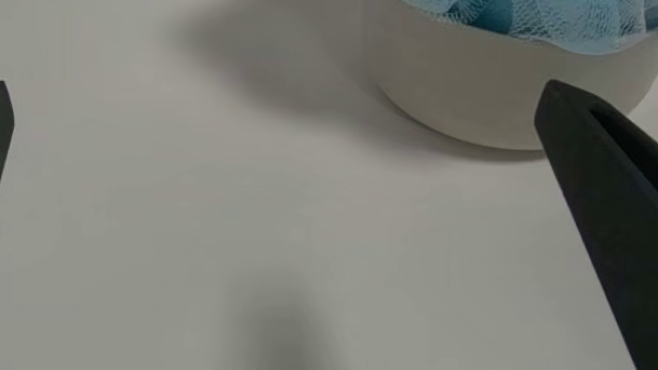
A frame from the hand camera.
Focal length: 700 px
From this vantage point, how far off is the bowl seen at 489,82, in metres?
Measured from the camera, the bowl seen at 489,82 is 0.233 metres away.
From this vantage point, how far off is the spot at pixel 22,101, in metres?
Measured from the camera, the spot at pixel 22,101 is 0.277 metres away.
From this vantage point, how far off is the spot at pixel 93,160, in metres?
Measured from the camera, the spot at pixel 93,160 is 0.256 metres away.
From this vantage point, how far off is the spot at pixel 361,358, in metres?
Measured from the camera, the spot at pixel 361,358 is 0.208 metres away.
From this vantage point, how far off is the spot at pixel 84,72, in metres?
Measured from the camera, the spot at pixel 84,72 is 0.291 metres away.
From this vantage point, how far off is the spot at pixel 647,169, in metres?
Measured from the camera, the spot at pixel 647,169 is 0.105 metres away.
